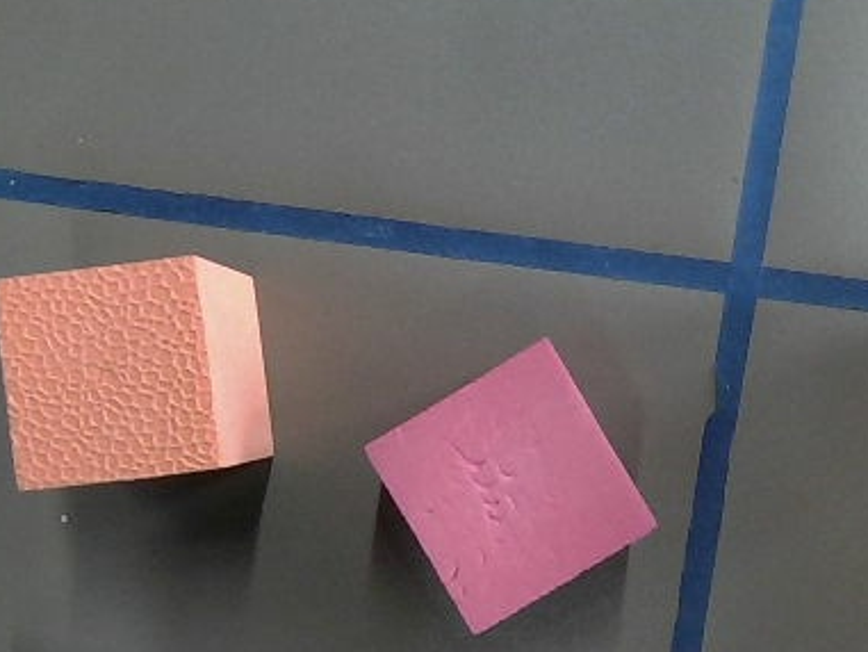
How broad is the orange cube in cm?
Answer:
roughly 7.8 cm
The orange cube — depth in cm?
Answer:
roughly 29.5 cm
